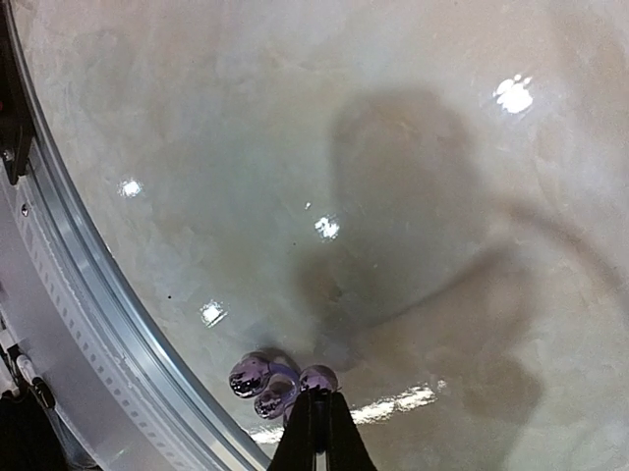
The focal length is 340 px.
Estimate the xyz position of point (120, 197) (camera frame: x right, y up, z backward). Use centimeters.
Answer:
(-9.3, 1.7, -14.1)

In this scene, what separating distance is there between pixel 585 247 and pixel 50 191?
0.275 metres

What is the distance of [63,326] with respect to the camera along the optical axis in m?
0.231

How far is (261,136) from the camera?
0.335ft

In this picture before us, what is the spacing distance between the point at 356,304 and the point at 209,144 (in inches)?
2.90

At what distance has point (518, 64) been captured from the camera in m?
0.067

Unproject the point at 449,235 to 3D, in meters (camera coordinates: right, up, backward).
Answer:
(0.037, 0.000, -0.088)

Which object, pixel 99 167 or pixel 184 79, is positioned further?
pixel 99 167

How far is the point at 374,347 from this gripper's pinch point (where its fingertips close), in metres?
0.028

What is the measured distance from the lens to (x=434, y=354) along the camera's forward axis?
9.9 cm

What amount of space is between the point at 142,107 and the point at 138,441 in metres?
0.292

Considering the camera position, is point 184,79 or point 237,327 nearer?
point 184,79

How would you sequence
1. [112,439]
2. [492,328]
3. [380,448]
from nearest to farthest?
1. [380,448]
2. [492,328]
3. [112,439]

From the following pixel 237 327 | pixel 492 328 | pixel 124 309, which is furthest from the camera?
pixel 124 309

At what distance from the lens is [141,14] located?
4.21 inches

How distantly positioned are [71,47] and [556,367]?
0.867ft

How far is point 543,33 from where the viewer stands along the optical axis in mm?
61

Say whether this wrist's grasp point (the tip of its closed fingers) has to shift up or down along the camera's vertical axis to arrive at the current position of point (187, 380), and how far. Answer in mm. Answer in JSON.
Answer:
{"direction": "down", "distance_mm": 27}

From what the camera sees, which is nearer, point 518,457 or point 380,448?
point 380,448

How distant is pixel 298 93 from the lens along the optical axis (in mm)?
93

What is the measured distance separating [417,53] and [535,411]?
4.81 inches

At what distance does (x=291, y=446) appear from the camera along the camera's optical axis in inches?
2.58

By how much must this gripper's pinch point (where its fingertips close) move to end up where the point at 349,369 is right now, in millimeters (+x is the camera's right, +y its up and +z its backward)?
(11, 4, -21)

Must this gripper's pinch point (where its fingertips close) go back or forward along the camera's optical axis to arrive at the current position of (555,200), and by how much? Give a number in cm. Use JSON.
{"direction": "back", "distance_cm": 2.1}

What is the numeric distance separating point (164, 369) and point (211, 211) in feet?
0.365

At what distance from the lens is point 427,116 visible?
81 millimetres

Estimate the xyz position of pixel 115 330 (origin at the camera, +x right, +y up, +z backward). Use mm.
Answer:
(-128, -61, -183)
